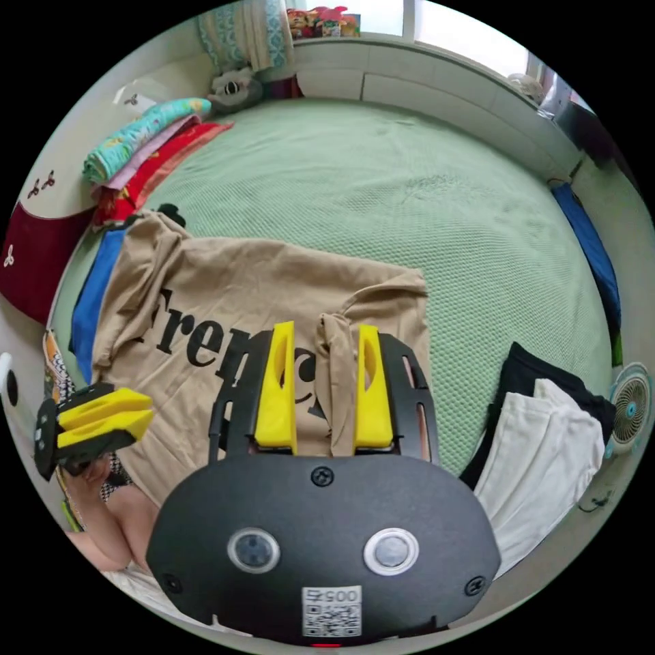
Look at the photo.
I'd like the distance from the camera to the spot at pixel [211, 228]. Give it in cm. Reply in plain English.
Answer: The camera is 26.6 cm from the spot at pixel [211, 228].
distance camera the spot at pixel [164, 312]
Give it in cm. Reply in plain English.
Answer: Looks like 22.4 cm.
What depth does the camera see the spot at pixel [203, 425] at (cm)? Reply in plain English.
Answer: 18.9 cm from the camera.
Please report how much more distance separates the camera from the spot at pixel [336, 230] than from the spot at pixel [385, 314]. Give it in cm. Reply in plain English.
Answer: Around 4.4 cm, I think.
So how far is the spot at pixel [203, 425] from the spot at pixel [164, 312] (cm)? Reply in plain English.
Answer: About 17.7 cm, straight-line.
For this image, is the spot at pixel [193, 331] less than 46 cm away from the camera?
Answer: yes
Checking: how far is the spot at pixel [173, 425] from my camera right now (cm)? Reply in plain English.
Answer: Maybe 19.1 cm.
